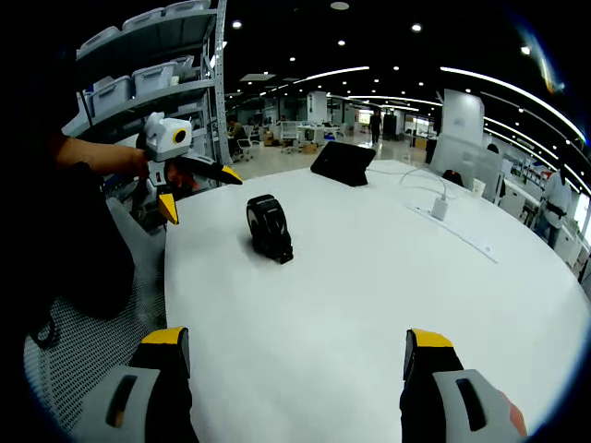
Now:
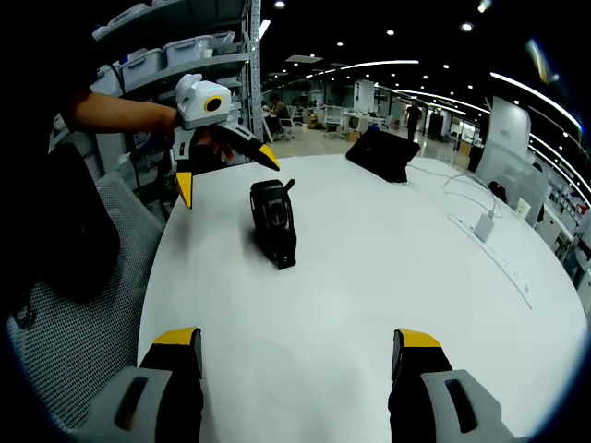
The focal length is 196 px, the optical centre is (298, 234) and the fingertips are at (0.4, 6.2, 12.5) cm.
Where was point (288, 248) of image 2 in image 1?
[285, 246]
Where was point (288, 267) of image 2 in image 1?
[288, 261]
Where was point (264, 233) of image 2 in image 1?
[266, 236]
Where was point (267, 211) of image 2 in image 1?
[267, 219]
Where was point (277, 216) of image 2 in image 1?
[277, 221]
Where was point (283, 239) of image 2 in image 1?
[281, 240]
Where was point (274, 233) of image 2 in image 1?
[273, 236]
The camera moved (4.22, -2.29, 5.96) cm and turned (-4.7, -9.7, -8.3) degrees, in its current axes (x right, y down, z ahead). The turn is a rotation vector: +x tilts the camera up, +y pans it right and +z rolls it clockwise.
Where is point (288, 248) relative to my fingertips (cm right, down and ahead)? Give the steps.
Same point in image 1: (285, 246)
Lens distortion: small
Without the rotation = (285, 246) rotated by (4.7, 9.7, 8.3) degrees = (318, 230)
Disparity in x = 318 - 288 = 30 px
Pixels from centre = 318 - 298 = 20 px
Depth = (focal length · move right - pixels from centre · move ahead) / disparity = (196 · 4.22 - 20 · 5.96) / 30 = (827.12 - 119.2) / 30 = 707.92 / 30 = 23.6 cm
Right of the camera = (x - centre x) · depth / focal length = (288 - 298) · 23.6 / 196 = -1.2 cm
Down from the camera = (y - centre y) · depth / focal length = (248 - 234) · 23.6 / 196 = 1.7 cm
Offset = (right, down, depth) - fingertips = (-1.2, 1.7, 23.6) - (0.4, 6.2, 12.5) = (-1.6, -4.5, 11.1) cm
Between the fingers? no
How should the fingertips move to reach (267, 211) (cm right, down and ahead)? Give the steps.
Same point in image 1: (267, 219)
Lens distortion: small
Without the rotation = (267, 219) rotated by (4.7, 9.7, 8.3) degrees = (304, 201)
Disparity in x = 304 - 267 = 37 px
Pixels from centre = 304 - 298 = 6 px
Depth = (focal length · move right - pixels from centre · move ahead) / disparity = (196 · 4.22 - 6 · 5.96) / 37 = (827.12 - 35.76) / 37 = 791.36 / 37 = 21.4 cm
Right of the camera = (x - centre x) · depth / focal length = (267 - 298) · 21.4 / 196 = -3.4 cm
Down from the camera = (y - centre y) · depth / focal length = (211 - 234) · 21.4 / 196 = -2.5 cm
Offset = (right, down, depth) - fingertips = (-3.4, -2.5, 21.4) - (0.4, 6.2, 12.5) = (-3.8, -8.7, 8.9) cm
Between the fingers? no
